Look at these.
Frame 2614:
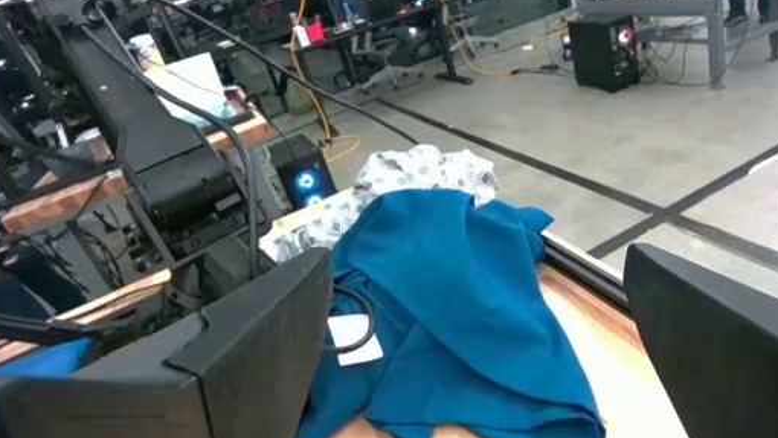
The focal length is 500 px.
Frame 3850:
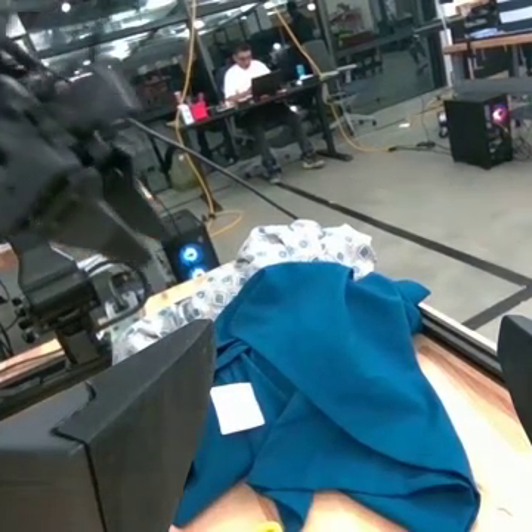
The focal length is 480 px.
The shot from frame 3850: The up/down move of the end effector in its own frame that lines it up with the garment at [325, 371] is 0.20 metres down.
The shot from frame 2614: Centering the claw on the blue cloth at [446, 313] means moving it 0.01 metres to the left and 0.20 metres down.
